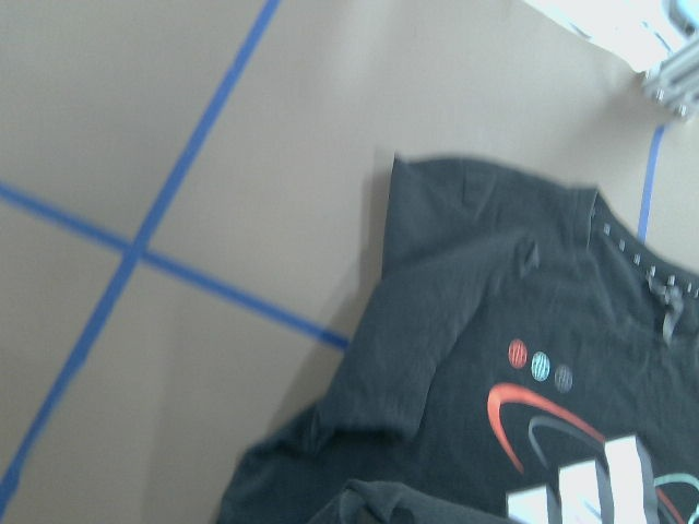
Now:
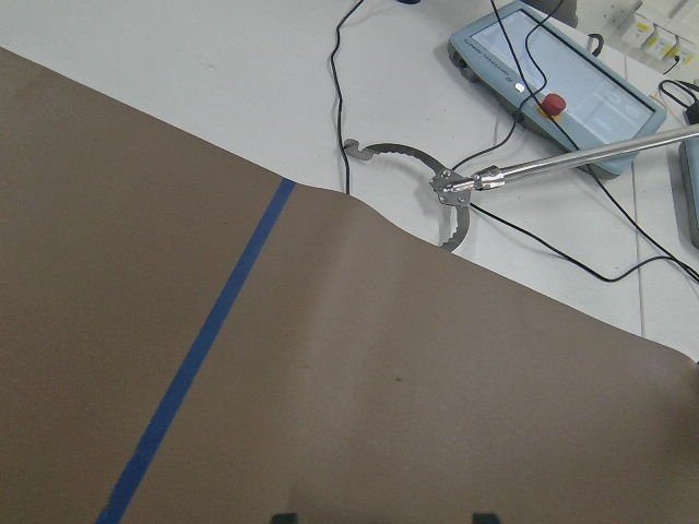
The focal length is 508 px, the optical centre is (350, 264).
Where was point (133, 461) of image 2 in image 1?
[245, 50]
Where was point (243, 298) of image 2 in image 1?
out of view
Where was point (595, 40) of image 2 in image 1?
out of view
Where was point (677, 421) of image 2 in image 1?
[609, 103]
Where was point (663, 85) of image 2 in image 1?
out of view
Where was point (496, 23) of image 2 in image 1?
out of view
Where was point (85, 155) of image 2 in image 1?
out of view
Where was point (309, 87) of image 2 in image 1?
out of view
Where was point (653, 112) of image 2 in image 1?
out of view
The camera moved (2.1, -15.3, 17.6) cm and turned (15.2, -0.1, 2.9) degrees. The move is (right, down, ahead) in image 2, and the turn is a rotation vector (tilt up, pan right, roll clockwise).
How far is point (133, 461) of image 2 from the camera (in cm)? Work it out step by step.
Match in image 1: (245, 50)
Lens distortion: small
With the camera's turn undone = (245, 50) rotated by (-15.2, 0.1, -2.9) degrees = (246, 201)
Shift in y = 201 - 461 = -260 px
Pixels from centre = 201 - 264 = -63 px
Depth = (focal length * move down - pixels from centre * move ahead) / shift = (508 * (-15.3) - (-63) * 17.6) / (-260) = (-7772.4 - (-1108.8)) / (-260) = -6663.6 / (-260) = 25.6 cm
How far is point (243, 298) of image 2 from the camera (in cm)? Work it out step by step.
Match in image 1: out of view, so can't triangulate
Estimated depth ~ 32.0 cm
